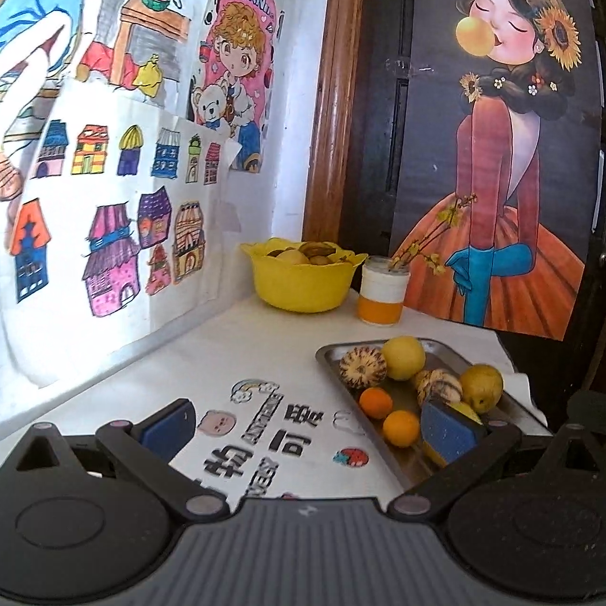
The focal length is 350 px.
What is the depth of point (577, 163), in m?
0.685
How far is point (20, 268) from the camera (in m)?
0.205
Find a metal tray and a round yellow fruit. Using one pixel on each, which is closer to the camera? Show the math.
Metal tray: pixel (410, 464), depth ~ 27.5 cm
Round yellow fruit: pixel (404, 352), depth ~ 39.5 cm
Compare the depths: 27.5 < 39.5
Answer: metal tray
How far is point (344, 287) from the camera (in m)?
0.588
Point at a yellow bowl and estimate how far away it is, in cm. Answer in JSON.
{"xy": [304, 288], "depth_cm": 54.3}
